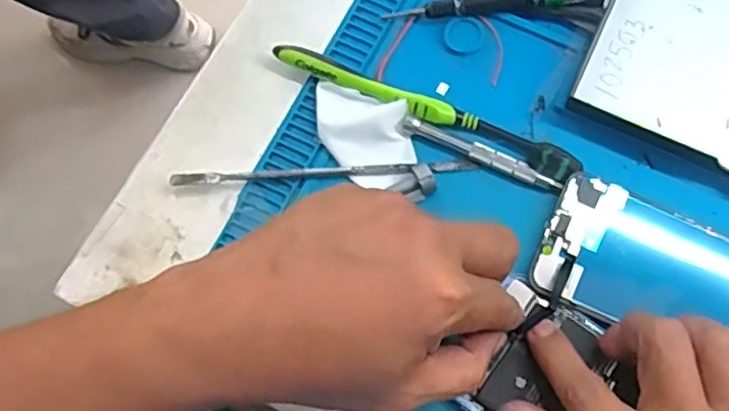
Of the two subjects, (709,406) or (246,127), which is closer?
(709,406)

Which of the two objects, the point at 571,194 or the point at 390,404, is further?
the point at 571,194

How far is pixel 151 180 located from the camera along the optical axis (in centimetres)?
39.1

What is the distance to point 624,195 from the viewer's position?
0.336 m

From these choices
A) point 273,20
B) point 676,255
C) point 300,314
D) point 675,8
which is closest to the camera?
point 300,314

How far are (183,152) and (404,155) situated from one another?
0.127m

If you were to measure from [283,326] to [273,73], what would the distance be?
0.662 feet

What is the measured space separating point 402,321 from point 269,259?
0.190ft

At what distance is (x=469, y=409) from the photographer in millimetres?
320

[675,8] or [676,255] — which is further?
[675,8]

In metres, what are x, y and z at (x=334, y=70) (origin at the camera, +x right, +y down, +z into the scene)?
(-0.015, -0.077, 0.383)

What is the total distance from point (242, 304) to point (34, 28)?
4.122 feet

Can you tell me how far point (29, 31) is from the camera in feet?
4.366

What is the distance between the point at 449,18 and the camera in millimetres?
390

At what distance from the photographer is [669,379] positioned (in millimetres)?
251

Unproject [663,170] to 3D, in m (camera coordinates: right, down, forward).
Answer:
(0.169, -0.021, 0.348)

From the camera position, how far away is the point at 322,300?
0.808ft

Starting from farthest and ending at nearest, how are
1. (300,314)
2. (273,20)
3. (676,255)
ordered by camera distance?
(273,20)
(676,255)
(300,314)

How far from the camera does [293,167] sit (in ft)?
1.248

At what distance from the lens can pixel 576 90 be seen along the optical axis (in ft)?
1.180

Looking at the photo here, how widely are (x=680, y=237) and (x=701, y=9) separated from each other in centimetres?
13.8

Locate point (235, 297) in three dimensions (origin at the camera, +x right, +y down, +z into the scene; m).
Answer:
(-0.047, 0.035, 0.256)

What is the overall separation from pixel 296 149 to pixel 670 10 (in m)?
0.231
